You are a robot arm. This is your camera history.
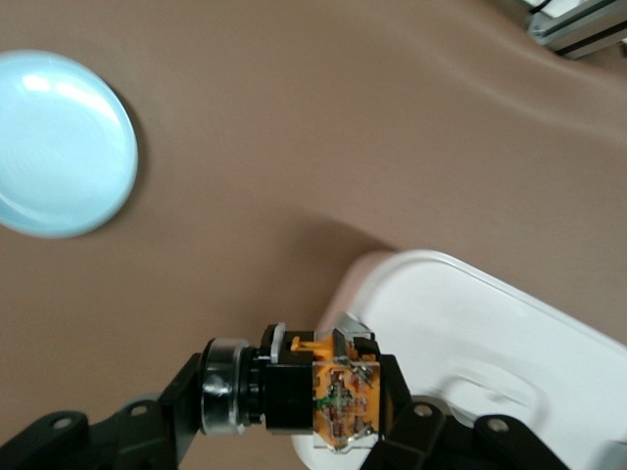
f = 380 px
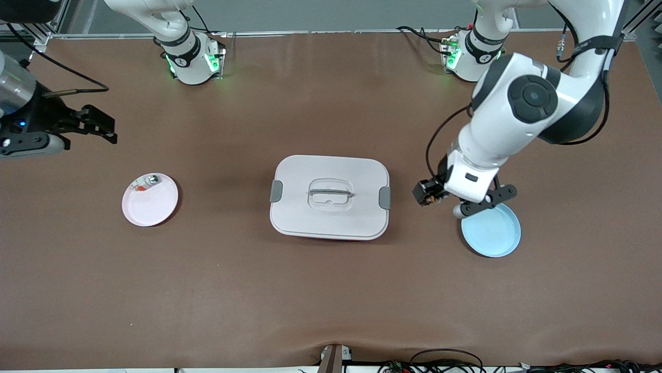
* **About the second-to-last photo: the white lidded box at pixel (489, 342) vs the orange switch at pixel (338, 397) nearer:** The orange switch
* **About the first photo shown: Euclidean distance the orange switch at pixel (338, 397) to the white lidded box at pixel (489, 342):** 27.2 centimeters
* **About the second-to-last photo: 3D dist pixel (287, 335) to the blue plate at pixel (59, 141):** 40.2 centimeters
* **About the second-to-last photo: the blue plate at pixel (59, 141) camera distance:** 40.7 centimeters
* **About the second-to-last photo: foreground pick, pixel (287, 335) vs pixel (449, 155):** Pixel (287, 335)
